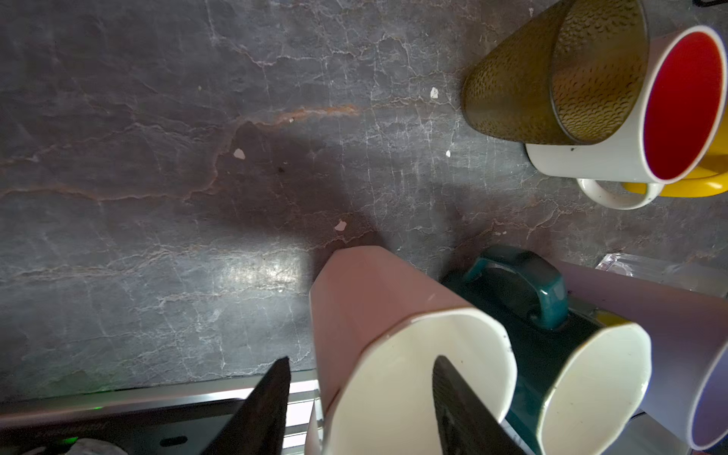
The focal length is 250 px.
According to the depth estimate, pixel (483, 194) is nine inches from the camera.
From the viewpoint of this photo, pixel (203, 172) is six inches away.
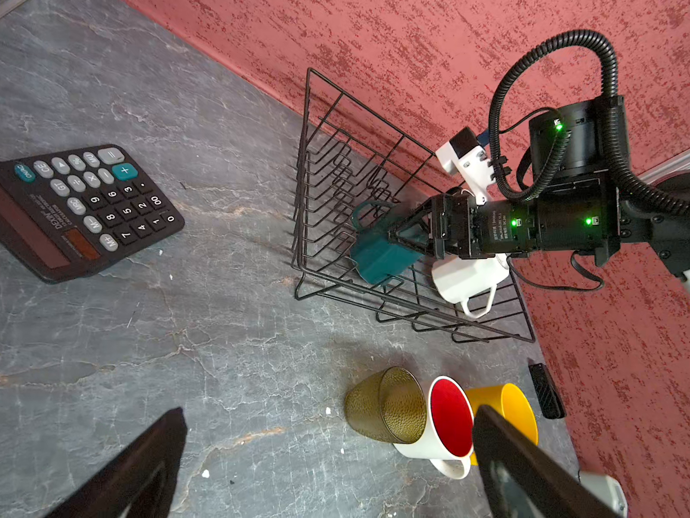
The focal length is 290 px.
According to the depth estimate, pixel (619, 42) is twenty inches from the camera.
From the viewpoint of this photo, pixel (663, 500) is twenty-three inches away.
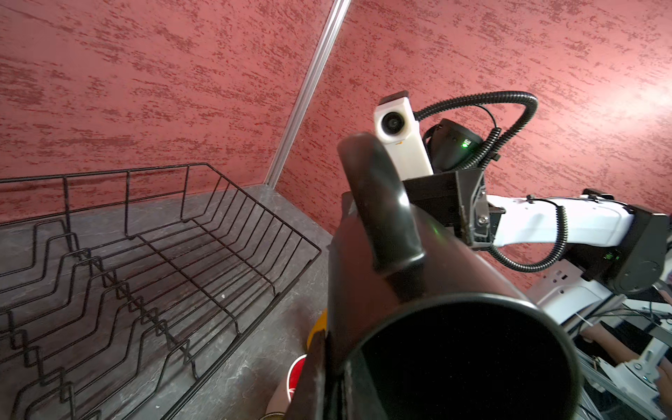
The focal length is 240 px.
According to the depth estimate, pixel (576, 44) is twenty-two inches from the camera.
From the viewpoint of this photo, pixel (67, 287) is thirteen inches away.
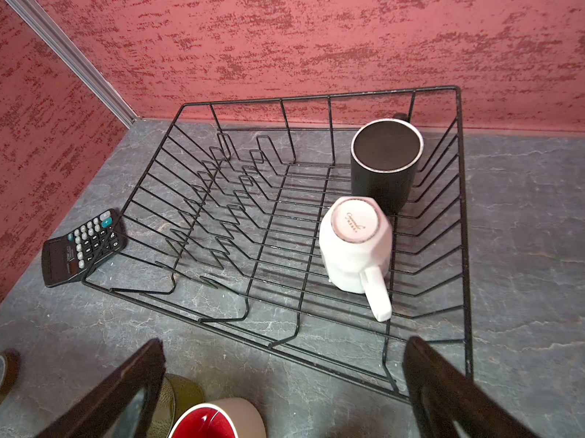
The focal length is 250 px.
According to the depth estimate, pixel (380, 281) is ten inches from the camera.
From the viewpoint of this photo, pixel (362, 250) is nine inches away.
